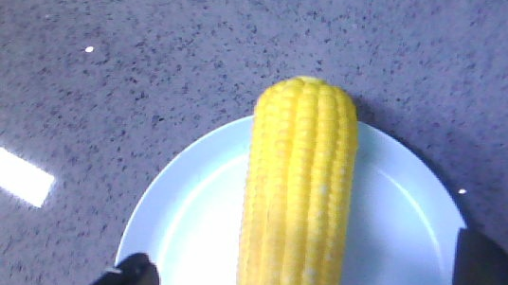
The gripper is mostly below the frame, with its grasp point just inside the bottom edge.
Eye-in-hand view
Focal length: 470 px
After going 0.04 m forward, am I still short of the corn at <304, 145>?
Yes

